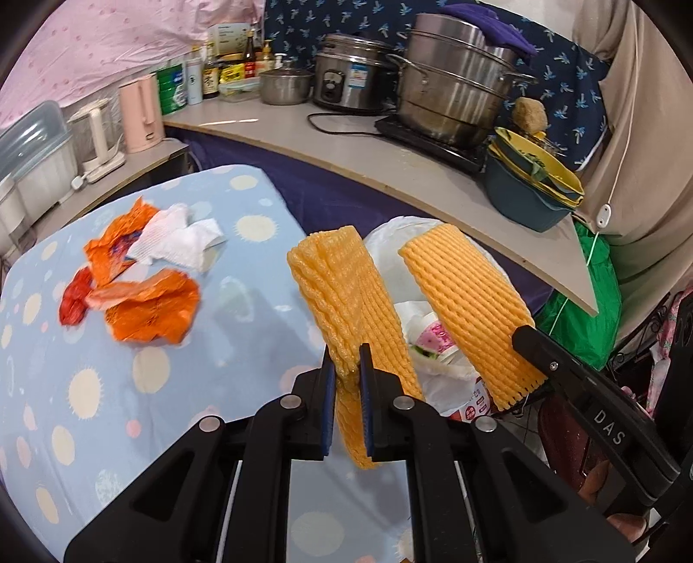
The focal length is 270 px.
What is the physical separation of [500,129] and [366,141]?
1.041 ft

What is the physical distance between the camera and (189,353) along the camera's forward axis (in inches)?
9.51

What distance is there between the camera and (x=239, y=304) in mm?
293

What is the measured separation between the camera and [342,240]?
13.2cm

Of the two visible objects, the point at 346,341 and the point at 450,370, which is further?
the point at 450,370

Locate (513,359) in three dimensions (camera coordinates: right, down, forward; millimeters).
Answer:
(109, 51, 145)

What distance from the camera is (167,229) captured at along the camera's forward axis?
30.0 cm

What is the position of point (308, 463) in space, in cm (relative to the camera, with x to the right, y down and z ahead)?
(-3.6, 16.6, 20.1)

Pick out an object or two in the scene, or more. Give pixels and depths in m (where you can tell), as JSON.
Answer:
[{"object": "white tissue", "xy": [176, 238], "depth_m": 0.296}, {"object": "table", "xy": [87, 390]}, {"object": "curved counter", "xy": [390, 173], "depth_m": 0.477}, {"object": "yellow foam net", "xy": [347, 295]}, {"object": "red scrap", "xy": [72, 299]}, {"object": "rice cooker", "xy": [351, 74], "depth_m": 0.593}]

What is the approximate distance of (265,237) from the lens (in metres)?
0.37

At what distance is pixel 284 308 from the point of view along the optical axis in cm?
30.3

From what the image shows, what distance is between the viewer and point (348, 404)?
0.375 feet

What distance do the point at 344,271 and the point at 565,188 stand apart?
1.592 feet

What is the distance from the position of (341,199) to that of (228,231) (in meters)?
0.32

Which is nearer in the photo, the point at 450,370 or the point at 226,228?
the point at 450,370

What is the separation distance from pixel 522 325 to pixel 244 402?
0.801ft

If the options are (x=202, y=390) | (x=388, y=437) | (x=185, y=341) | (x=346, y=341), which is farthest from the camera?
(x=185, y=341)

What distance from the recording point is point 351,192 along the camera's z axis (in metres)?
0.58
